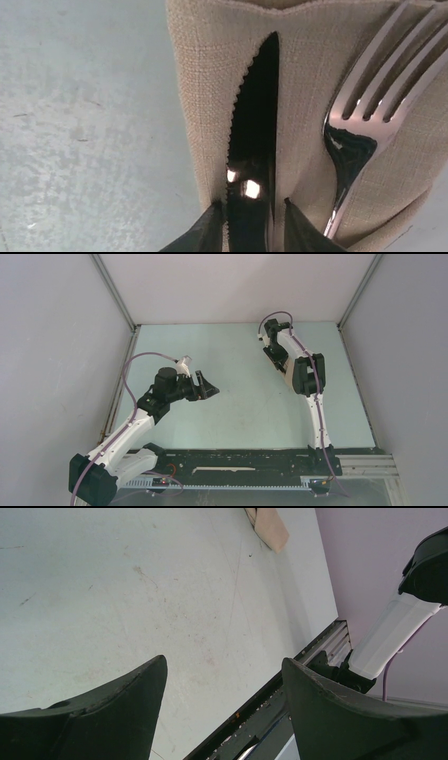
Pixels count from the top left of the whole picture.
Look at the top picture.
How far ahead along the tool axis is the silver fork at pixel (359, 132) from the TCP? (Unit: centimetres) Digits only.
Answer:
1.2
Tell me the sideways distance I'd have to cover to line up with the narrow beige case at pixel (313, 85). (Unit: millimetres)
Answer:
21 to the right
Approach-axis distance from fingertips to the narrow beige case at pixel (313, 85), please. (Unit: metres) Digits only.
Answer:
0.013
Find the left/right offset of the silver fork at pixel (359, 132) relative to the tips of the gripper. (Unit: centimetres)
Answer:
4.1 to the right
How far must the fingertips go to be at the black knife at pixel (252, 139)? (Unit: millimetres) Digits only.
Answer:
41
